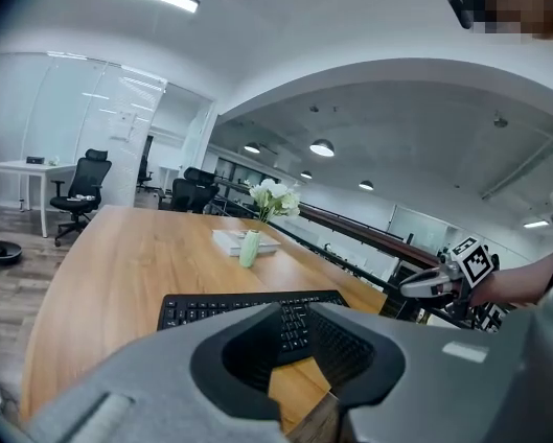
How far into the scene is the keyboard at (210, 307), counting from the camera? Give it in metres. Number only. 0.269
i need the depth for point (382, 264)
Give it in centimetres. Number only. 434.9
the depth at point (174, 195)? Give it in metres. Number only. 1.567
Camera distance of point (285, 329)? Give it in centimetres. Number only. 27.6
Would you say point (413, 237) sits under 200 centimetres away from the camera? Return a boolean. False
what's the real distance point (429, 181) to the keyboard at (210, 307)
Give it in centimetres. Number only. 581.8
